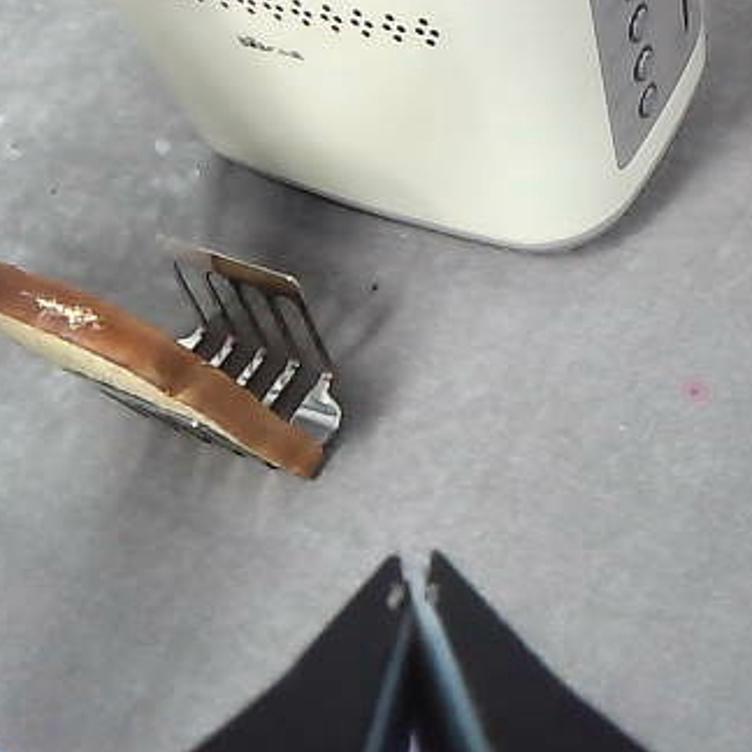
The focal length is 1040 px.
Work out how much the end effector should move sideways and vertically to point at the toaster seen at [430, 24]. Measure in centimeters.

right: 0.5 / up: 5.6

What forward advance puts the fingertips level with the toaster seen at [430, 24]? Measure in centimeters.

27.7

